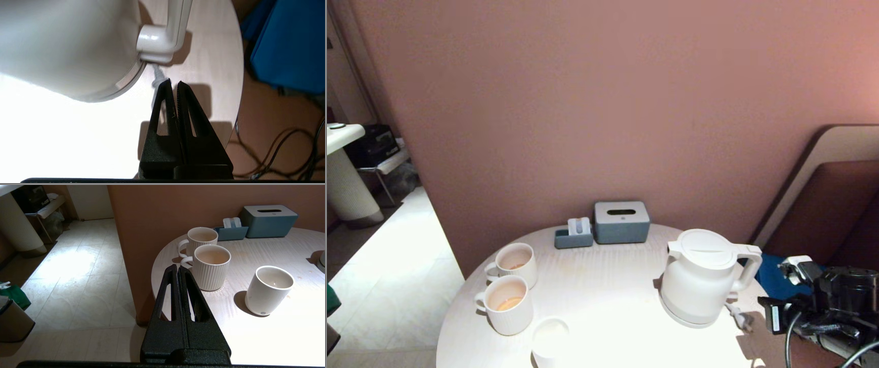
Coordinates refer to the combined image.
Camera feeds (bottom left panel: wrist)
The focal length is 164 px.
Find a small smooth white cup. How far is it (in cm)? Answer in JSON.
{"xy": [269, 290], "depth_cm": 32.9}
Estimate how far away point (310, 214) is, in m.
0.71
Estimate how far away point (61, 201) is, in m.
2.05
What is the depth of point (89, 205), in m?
2.35
